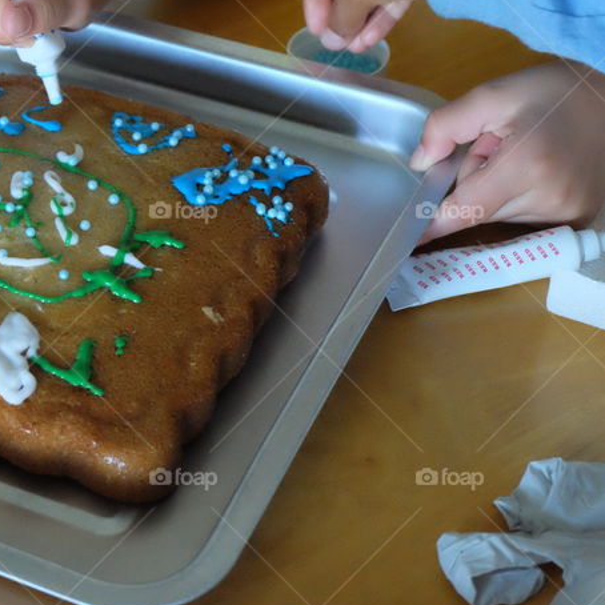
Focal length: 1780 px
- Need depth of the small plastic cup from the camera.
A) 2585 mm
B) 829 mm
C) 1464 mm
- B)
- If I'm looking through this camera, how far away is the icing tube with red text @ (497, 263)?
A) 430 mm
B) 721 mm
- B)
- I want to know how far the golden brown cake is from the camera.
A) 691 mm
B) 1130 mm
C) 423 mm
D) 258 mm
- A)
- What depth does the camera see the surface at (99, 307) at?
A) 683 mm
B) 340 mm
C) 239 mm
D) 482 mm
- A)
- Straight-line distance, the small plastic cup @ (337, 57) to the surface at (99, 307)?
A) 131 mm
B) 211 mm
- B)
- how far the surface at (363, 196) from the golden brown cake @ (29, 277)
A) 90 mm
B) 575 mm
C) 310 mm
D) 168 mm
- D)
